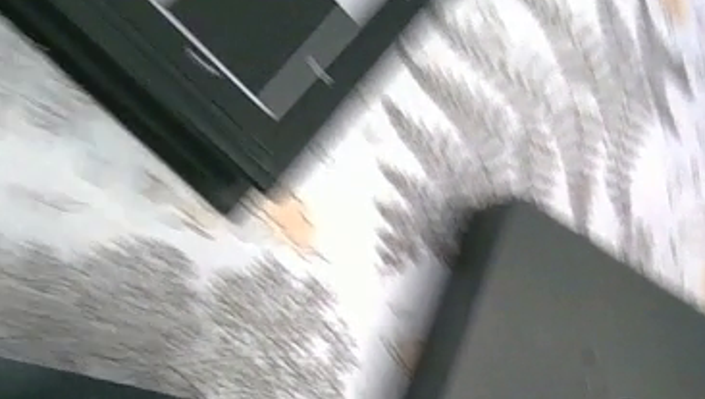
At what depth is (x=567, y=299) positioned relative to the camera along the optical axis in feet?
0.816

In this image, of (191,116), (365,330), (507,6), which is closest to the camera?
(191,116)

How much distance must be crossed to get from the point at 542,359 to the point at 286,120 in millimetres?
104

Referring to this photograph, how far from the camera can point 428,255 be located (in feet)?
0.857

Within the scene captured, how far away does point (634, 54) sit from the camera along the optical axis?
31.2 centimetres

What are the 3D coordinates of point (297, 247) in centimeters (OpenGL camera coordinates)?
(-1.6, -1.4, -24.4)

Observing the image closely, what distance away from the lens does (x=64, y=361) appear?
0.212 metres

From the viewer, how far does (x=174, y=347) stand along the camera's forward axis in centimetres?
22.4

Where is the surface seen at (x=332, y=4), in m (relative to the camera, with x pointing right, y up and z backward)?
(-0.005, 0.049, -0.220)

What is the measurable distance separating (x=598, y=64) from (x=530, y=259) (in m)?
0.095

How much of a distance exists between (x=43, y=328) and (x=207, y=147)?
0.062 m

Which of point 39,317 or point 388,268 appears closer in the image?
point 39,317

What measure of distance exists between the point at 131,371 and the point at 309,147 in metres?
0.075

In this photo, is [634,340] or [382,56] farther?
[634,340]

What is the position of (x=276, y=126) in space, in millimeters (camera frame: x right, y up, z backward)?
(-18, 17, -207)

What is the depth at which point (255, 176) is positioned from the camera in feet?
0.666

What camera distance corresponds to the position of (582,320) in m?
0.250

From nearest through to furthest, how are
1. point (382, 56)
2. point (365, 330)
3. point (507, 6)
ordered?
point (382, 56), point (365, 330), point (507, 6)

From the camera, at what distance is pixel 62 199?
22.0 centimetres

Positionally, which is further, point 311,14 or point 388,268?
point 388,268

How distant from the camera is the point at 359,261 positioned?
25.1cm

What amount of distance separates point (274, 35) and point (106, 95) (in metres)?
0.049

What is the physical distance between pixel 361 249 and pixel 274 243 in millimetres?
27
